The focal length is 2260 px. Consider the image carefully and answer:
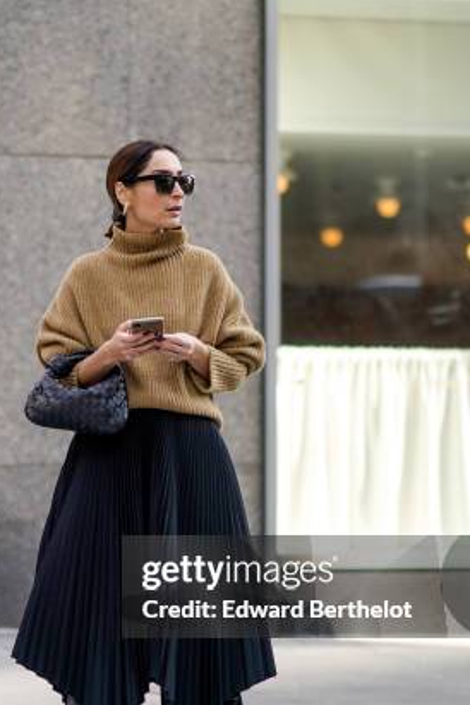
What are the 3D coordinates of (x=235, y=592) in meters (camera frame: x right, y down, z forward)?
(0.00, 0.69, 6.48)

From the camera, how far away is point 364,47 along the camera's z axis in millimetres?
12222

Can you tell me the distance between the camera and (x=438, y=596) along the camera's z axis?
12.0 m

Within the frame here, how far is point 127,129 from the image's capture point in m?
11.7

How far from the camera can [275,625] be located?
11480 millimetres

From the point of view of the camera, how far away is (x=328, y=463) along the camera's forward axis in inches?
482

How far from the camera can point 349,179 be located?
12124 mm

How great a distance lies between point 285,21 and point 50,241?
1766 mm

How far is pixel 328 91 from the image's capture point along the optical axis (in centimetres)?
1216

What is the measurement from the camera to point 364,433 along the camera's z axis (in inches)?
486

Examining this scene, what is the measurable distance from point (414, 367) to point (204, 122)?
1785 millimetres

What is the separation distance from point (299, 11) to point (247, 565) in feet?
19.9

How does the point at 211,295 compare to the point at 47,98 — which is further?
the point at 47,98

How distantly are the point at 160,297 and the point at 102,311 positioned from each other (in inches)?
7.0

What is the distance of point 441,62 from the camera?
40.6 ft

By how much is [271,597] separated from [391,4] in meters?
6.10

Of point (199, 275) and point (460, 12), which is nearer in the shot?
point (199, 275)

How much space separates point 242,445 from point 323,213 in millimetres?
1309

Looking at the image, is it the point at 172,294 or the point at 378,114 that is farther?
the point at 378,114

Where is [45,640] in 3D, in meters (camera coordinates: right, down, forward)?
(-0.55, 0.83, 6.50)

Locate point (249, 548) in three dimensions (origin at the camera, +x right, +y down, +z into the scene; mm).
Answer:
(43, 570, 6590)
